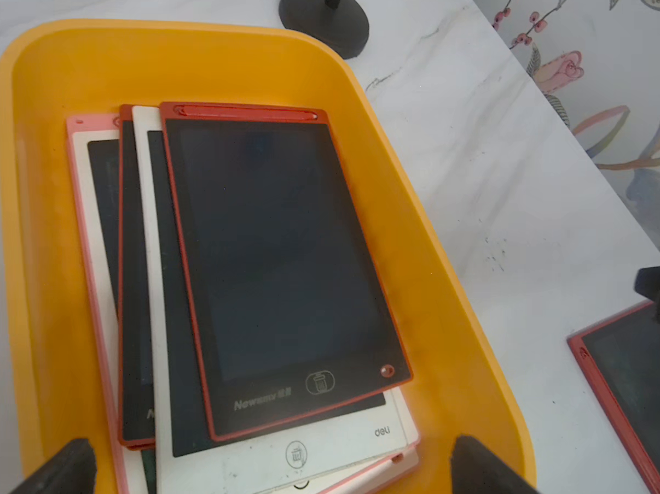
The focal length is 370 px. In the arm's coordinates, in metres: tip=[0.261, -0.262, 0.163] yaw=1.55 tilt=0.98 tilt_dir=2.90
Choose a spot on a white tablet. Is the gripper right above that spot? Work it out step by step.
White tablet: at (206, 479)
Going straight down, the gripper lands at: (209, 458)
Error right in the picture ≈ -0.001 m
Error up in the picture ≈ -0.009 m
Picture right, in the arm's axes = (cos(yaw), sin(yaw)) = (cos(1.55), sin(1.55)) = (0.021, 1.000)
Picture up, in the arm's axes = (-sin(yaw), cos(yaw)) = (-1.000, 0.021)
Move = error right × picture right + error up × picture up = -0.001 × (0.021, 1.000) + (-0.009) × (-1.000, 0.021) = (0.009, -0.001) m
Goal = tip + move = (0.261, -0.262) + (0.009, -0.001) = (0.270, -0.263) m
Distance to move = √(0.009² + (-0.001)²) = 0.009 m
Lined up (within 0.02 m)? 0.009 < 0.02, so yes
